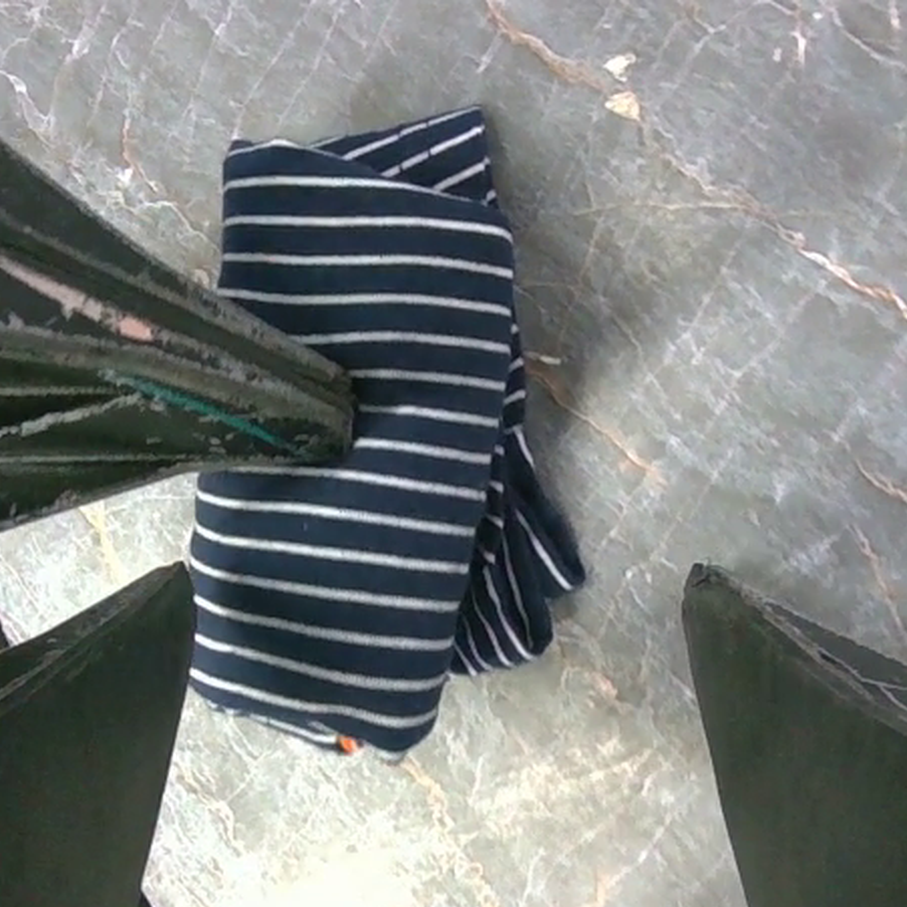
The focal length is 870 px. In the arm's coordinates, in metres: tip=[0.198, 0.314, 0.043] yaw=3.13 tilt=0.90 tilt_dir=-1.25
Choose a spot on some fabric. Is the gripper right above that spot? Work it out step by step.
Fabric: pixel (385, 562)
Spot straight below the gripper: (438, 583)
Offset right in the image ≈ -0.008 m
Offset up in the image ≈ 0.004 m
Image right, in the arm's axes = (cos(yaw), sin(yaw)) = (cos(3.13), sin(3.13)) = (-1.000, 0.012)
Image up, in the arm's axes = (-sin(yaw), cos(yaw)) = (-0.012, -1.000)
Move = offset right × image right + offset up × image up = -0.008 × (-1.000, 0.012) + 0.004 × (-0.012, -1.000) = (0.008, -0.004) m
Target = tip + move = (0.198, 0.314) + (0.008, -0.004) = (0.206, 0.310) m
Distance to move = √(0.008² + (-0.004)²) = 0.009 m
Lined up (within 0.02 m)? 0.009 < 0.02, so yes
